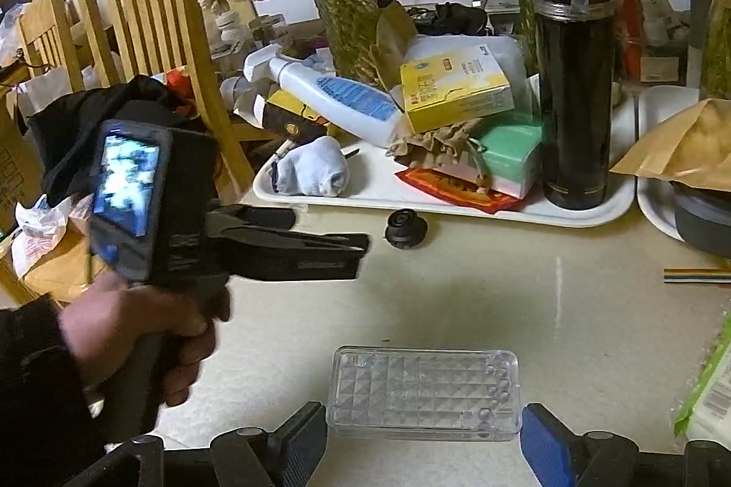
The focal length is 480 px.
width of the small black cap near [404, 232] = 3.6 cm
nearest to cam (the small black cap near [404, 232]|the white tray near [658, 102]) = the small black cap
